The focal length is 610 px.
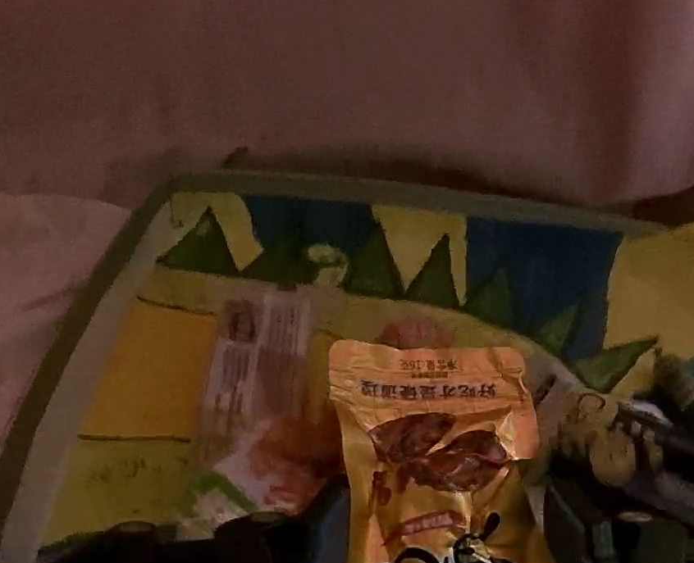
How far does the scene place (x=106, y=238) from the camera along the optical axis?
1.003ft

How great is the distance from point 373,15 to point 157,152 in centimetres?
18.3

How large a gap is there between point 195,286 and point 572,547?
0.244 meters

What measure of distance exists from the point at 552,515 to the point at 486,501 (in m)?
0.021

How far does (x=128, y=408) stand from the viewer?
0.776ft

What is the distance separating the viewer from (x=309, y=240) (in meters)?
0.342

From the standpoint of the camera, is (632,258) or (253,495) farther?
(632,258)

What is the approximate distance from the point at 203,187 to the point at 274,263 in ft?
0.228

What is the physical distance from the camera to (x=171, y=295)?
0.301 meters

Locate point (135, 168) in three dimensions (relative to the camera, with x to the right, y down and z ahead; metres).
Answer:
(-0.143, -0.077, 0.390)

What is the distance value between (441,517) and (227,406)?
9.3 centimetres

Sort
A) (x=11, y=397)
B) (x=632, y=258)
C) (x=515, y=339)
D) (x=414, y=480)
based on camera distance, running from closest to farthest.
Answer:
1. (x=414, y=480)
2. (x=11, y=397)
3. (x=515, y=339)
4. (x=632, y=258)

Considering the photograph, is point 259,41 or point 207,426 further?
point 259,41

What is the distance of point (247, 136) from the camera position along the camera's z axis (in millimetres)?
430

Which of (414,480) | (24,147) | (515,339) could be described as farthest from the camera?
(24,147)

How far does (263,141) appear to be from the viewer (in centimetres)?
42.5

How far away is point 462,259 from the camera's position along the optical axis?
339 mm

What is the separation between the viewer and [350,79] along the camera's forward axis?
432 millimetres

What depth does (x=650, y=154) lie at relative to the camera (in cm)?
39.9

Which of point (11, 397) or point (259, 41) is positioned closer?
point (11, 397)

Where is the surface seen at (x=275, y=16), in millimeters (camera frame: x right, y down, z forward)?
(-60, -199, 429)

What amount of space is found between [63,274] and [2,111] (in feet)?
0.845

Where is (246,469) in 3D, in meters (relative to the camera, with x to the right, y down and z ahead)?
(-0.031, 0.055, 0.176)
